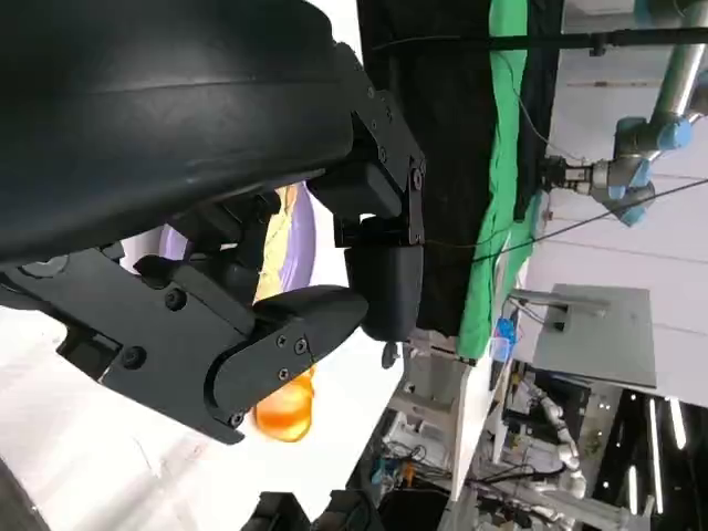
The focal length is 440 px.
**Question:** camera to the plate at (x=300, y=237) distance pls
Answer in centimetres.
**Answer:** It's about 45.5 cm away.

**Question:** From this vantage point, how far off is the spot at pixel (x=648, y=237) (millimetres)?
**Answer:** Around 1785 mm.

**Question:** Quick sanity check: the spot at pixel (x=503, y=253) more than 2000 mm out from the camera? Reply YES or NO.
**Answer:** NO.

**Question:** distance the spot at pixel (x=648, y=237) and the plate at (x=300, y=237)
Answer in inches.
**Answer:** Around 72.1 in.

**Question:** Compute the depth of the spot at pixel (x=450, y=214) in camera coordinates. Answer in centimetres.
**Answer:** It's roughly 97.9 cm from the lens.

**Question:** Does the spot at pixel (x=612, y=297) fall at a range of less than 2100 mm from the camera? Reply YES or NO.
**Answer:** YES.

